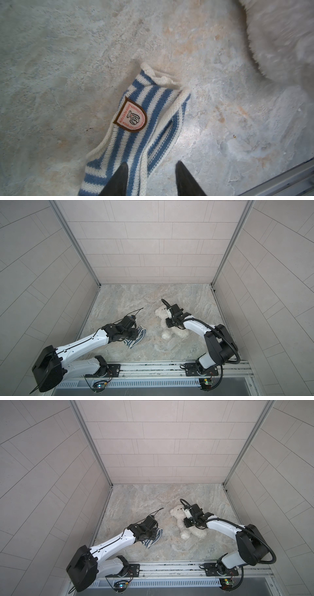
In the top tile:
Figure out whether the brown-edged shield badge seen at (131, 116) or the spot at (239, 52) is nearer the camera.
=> the brown-edged shield badge seen at (131, 116)
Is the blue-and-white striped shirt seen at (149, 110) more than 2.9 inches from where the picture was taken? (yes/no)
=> yes
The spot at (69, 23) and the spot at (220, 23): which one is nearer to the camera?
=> the spot at (69, 23)
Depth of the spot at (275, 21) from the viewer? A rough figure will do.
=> 6 inches
